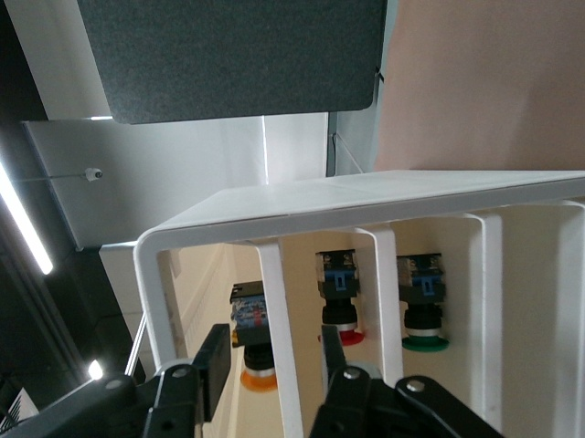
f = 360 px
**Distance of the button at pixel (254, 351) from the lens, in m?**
0.263

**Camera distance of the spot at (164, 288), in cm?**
19.1

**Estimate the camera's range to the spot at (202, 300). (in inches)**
11.0

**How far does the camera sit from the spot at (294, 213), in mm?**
189

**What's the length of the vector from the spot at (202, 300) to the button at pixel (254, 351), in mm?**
58

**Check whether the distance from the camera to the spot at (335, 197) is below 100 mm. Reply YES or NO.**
NO

